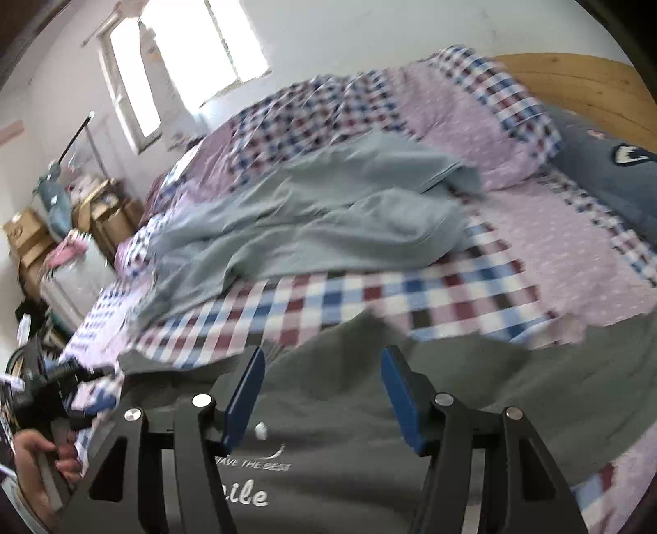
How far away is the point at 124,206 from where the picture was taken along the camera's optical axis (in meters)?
1.154

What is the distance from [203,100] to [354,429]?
1517 mm

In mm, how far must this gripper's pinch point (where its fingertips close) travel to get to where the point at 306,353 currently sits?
93

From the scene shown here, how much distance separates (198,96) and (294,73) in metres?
0.566

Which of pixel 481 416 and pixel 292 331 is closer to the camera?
pixel 481 416

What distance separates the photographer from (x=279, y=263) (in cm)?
41.2

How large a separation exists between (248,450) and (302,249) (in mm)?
320

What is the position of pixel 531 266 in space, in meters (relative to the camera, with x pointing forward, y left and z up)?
(0.243, -0.265, 0.024)

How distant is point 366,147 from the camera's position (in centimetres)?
51.6

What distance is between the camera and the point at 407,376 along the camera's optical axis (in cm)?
8.8

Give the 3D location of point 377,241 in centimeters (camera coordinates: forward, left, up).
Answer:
(32.6, -7.1, 5.8)

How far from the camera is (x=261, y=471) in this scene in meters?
0.129

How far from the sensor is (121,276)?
2.243 feet

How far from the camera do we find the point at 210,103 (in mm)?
956

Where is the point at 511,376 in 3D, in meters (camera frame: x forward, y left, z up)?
(0.158, -0.156, -0.075)

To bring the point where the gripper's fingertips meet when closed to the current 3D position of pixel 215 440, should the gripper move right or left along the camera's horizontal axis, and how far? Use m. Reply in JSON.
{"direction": "left", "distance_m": 0.033}

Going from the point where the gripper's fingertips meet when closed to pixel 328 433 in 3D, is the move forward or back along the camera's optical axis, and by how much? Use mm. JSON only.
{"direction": "forward", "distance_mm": 33}

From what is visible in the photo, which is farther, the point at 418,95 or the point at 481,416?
the point at 418,95

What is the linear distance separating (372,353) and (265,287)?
0.217 meters

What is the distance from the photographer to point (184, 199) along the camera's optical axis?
0.717 metres

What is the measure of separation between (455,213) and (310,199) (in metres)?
0.317

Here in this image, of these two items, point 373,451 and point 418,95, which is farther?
point 418,95

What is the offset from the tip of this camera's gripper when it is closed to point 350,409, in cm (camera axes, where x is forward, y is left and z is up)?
(5.1, -2.0, -6.0)

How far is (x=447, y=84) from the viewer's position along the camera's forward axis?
0.458 meters

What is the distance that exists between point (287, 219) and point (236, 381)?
0.448 meters

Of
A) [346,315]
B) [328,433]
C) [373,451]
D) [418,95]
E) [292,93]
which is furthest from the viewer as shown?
[292,93]

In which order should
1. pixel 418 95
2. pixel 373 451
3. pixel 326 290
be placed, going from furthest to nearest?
pixel 418 95
pixel 326 290
pixel 373 451
